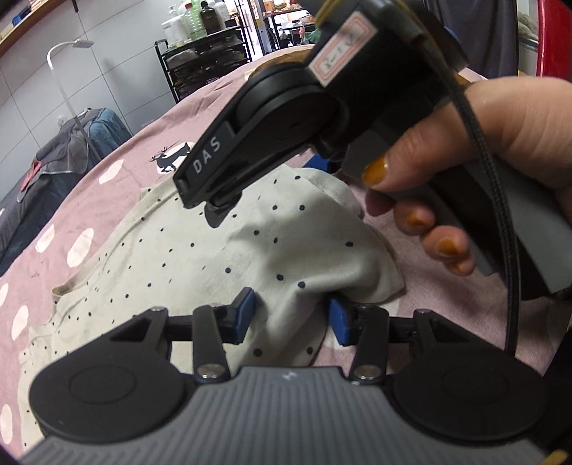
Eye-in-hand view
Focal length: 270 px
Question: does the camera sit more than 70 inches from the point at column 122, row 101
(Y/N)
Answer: N.

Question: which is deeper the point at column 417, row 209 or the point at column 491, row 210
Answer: That's the point at column 417, row 209.

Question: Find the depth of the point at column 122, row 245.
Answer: Approximately 10.2 inches.

